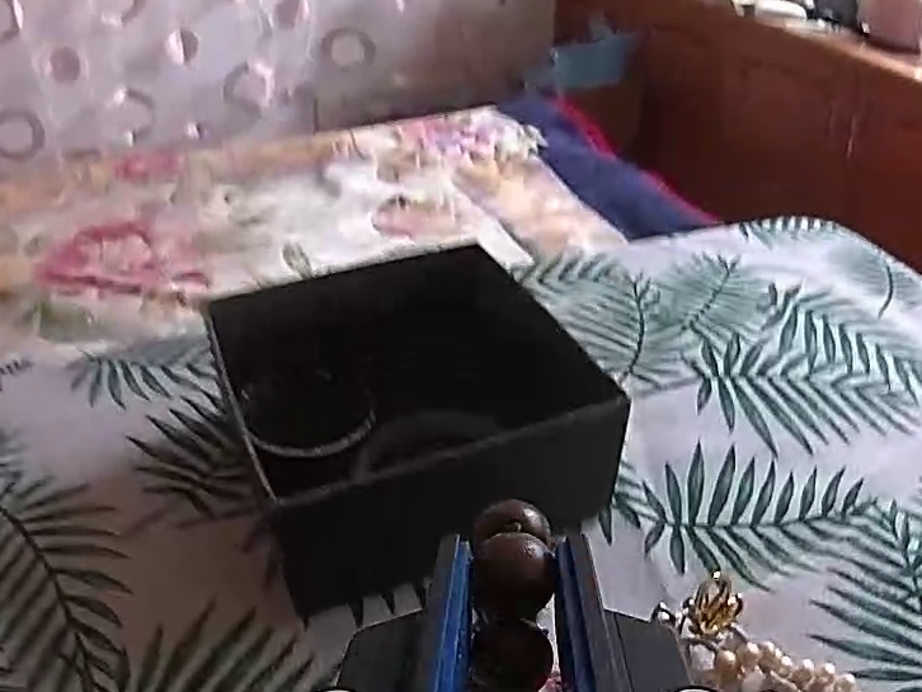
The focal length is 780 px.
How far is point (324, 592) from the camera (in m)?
0.251
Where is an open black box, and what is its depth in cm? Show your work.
Location: (413, 414)
Edges: (253, 462), (588, 355)
Span in pixels = √((588 − 253)² + (462 − 355)²) = 352 px
True span ≈ 13.9 cm
Depth = focal length × true span / span in pixels = 780 × 13.9 / 352 = 30.8 cm
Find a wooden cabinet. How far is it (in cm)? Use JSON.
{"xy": [894, 136], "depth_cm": 135.9}
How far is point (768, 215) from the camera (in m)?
1.721
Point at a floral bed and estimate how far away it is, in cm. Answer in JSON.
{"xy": [131, 250], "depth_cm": 106.1}
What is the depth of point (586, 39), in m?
2.140
